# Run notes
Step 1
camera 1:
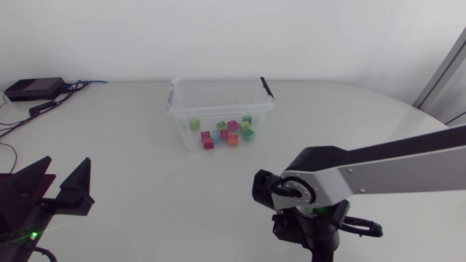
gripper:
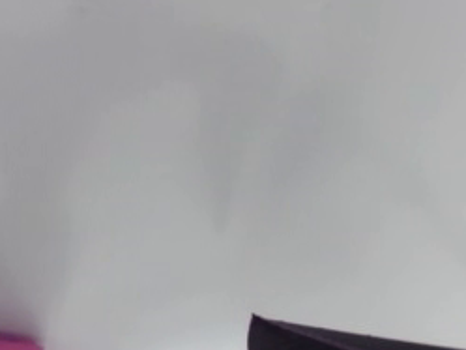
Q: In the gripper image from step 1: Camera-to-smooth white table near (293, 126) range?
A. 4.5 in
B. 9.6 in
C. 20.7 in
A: A
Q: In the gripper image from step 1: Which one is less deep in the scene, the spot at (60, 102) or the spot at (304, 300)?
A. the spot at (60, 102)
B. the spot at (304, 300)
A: A
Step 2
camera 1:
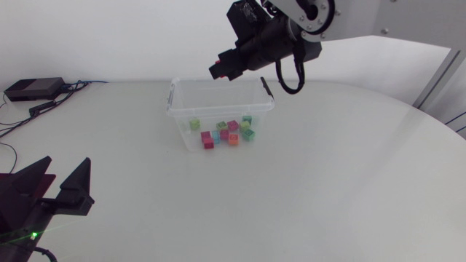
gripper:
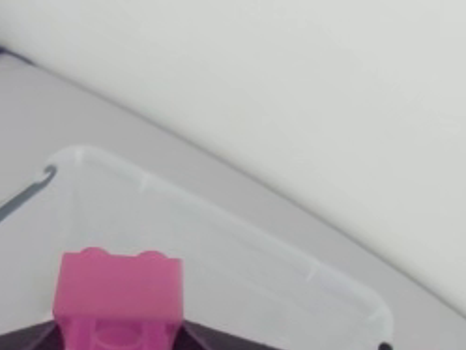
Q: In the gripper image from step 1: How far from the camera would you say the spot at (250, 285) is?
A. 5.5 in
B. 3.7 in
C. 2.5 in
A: A
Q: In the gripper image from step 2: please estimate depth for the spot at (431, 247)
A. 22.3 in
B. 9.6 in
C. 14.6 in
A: A
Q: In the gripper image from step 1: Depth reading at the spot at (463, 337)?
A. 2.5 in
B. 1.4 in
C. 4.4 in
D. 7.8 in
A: D
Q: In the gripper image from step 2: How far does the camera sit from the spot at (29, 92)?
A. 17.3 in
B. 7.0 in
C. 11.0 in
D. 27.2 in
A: D
